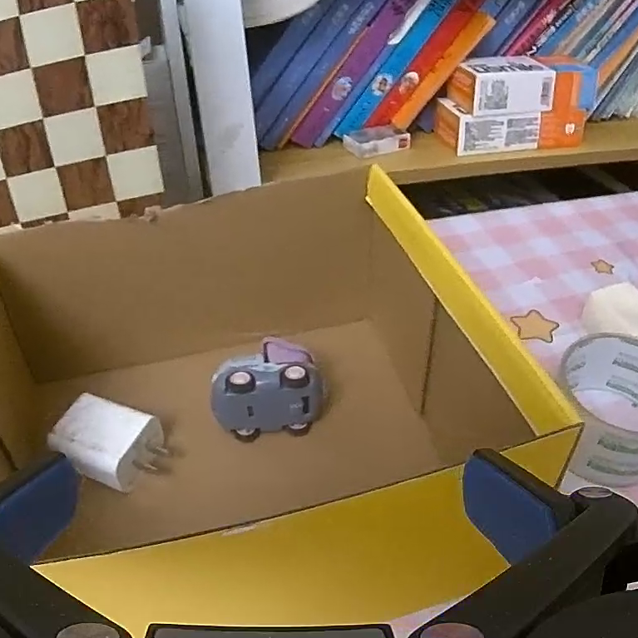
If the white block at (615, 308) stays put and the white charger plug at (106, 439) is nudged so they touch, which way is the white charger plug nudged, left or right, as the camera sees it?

right

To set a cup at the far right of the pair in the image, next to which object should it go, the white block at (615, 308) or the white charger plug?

the white block

